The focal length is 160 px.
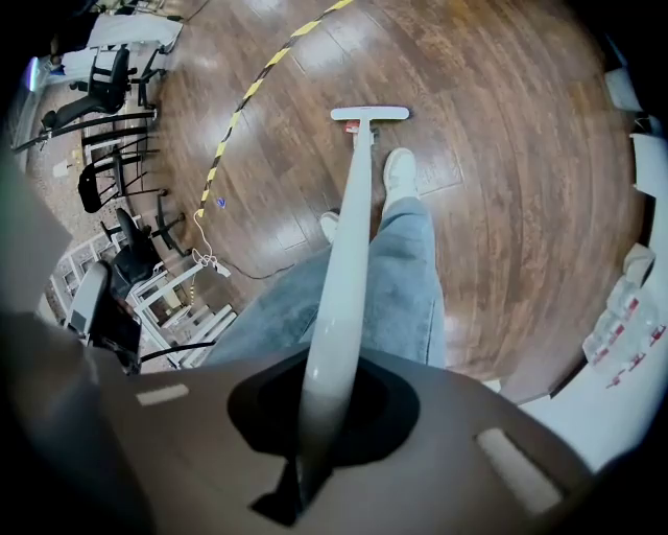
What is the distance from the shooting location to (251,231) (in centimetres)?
84.0

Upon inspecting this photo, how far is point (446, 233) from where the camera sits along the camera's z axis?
508 mm

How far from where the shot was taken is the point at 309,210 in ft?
2.16

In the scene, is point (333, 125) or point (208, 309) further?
point (208, 309)

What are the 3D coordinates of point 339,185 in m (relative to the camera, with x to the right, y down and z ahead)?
(0.033, -0.301, 0.564)

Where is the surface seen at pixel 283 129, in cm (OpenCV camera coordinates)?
(-19.4, -54.8, 50.8)

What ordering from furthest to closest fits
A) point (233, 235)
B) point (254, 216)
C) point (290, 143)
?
point (233, 235) → point (254, 216) → point (290, 143)

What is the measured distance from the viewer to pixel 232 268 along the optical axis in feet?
3.60

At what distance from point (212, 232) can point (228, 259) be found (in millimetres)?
234

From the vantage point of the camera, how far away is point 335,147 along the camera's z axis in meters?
0.50

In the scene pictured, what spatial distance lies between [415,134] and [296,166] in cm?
45.7

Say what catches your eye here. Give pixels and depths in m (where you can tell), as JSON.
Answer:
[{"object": "trash", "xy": [351, 128], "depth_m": 0.440}, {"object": "handle", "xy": [344, 261]}]

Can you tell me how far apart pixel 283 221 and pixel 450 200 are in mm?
705

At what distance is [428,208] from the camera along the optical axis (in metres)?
0.49

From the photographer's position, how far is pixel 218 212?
2.825 ft

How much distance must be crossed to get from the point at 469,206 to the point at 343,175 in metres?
0.47

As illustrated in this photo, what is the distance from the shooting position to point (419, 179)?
1.501ft

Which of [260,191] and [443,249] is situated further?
[260,191]
